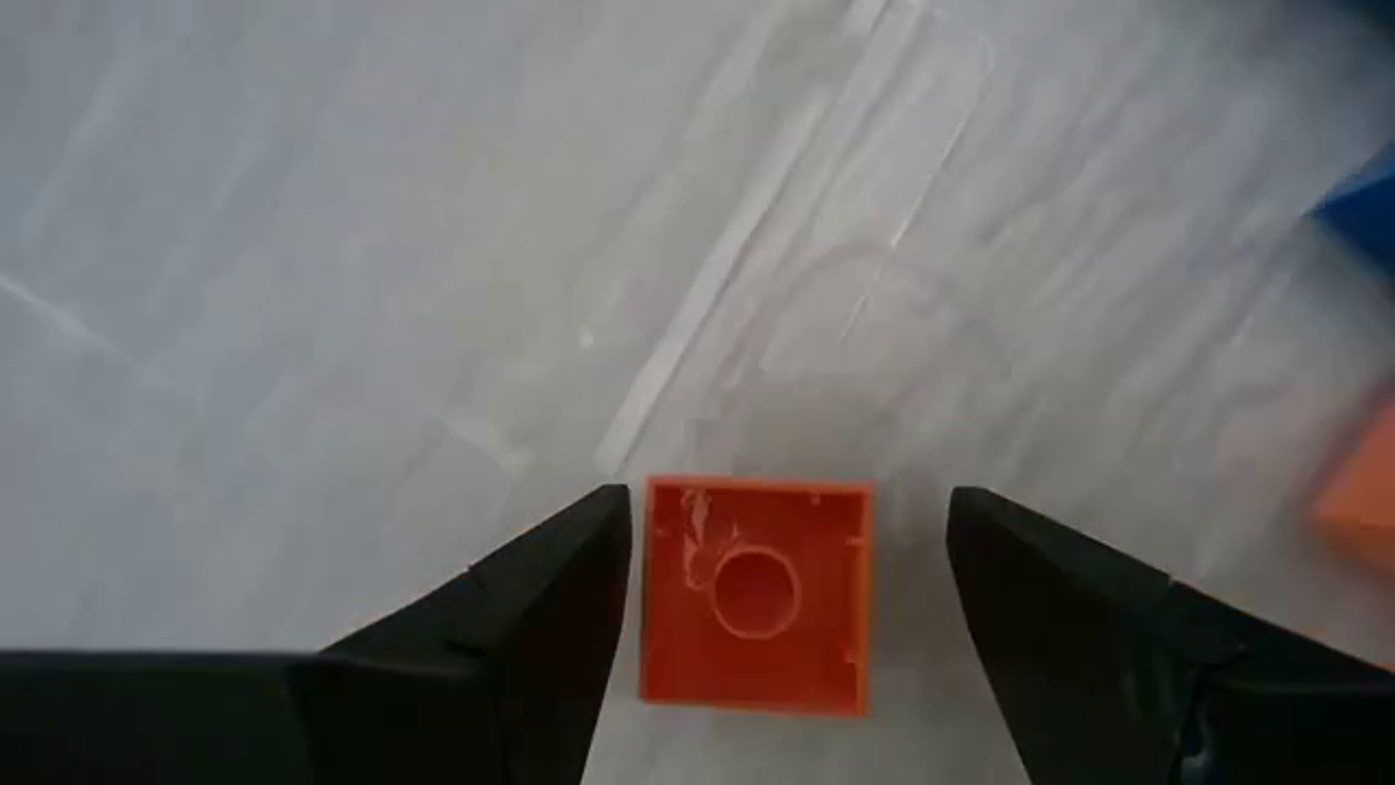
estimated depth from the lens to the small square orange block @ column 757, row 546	99 millimetres.
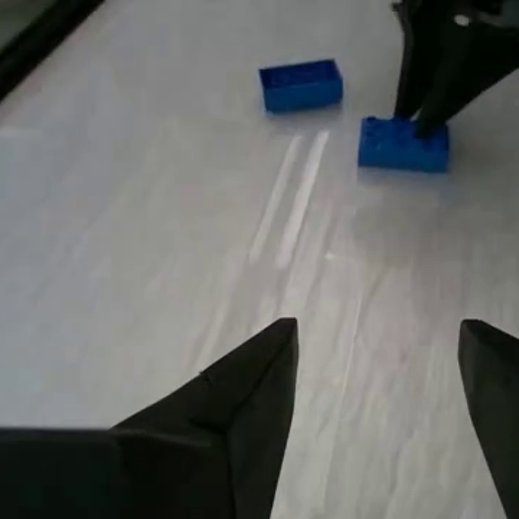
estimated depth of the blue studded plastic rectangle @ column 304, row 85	367 millimetres.
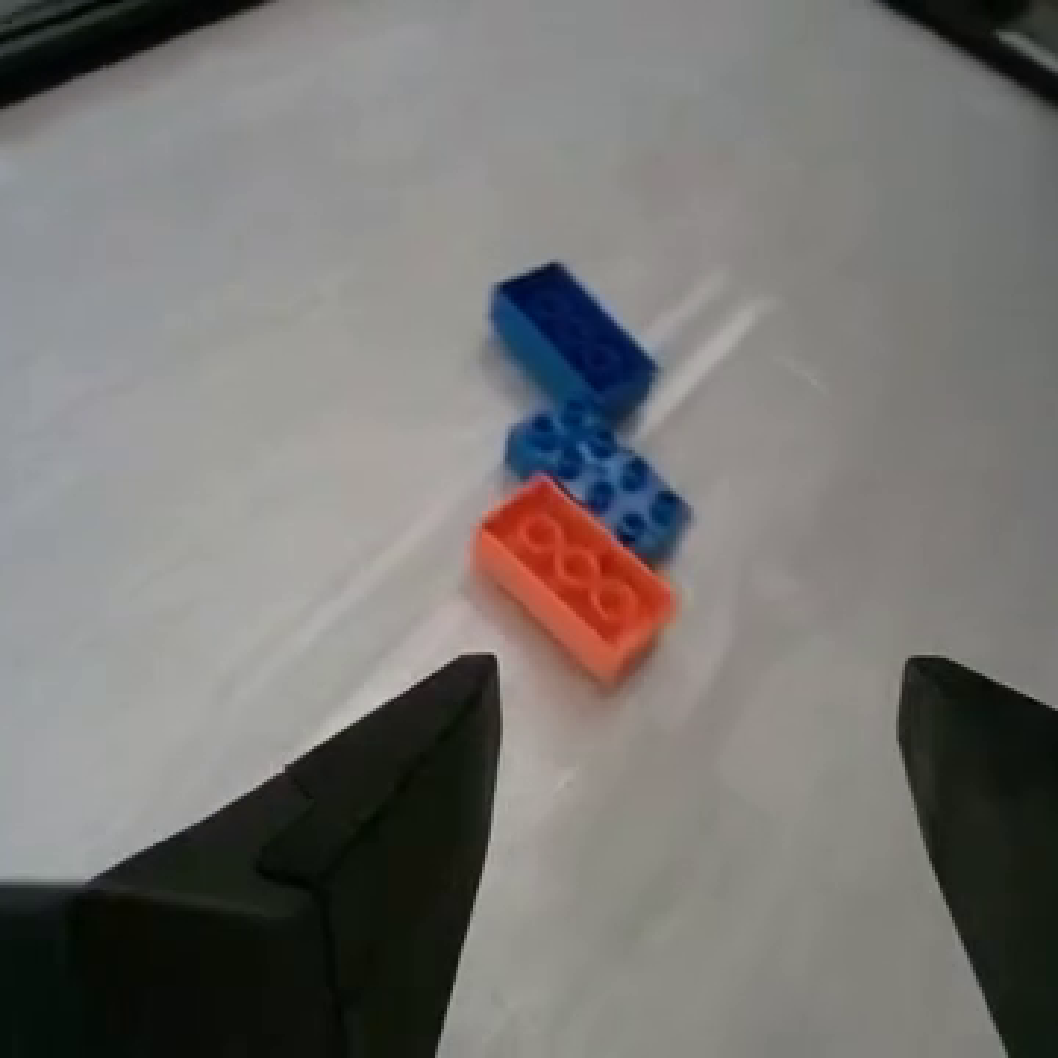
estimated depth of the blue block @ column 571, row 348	358 millimetres.
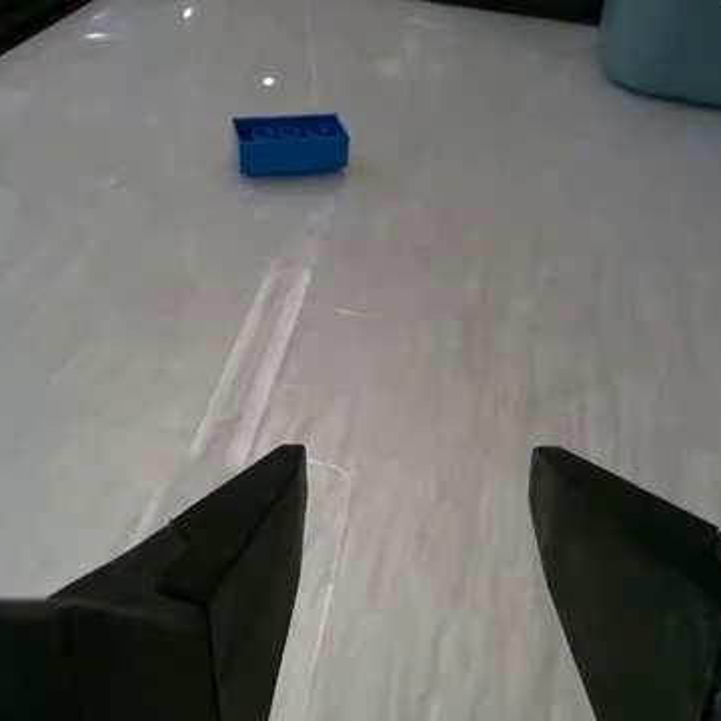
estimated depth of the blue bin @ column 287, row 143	369 millimetres.
